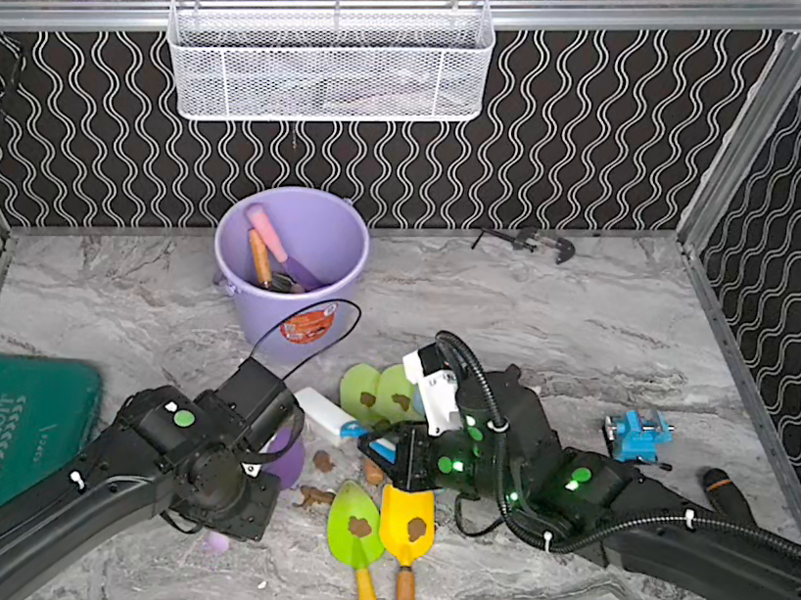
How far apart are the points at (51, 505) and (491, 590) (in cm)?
58.4
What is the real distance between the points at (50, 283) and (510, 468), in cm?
81.1
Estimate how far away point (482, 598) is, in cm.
86.3
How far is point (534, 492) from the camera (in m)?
0.621
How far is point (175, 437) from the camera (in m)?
0.546
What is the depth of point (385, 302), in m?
1.150
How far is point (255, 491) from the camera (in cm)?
71.1
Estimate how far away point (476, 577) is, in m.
0.875
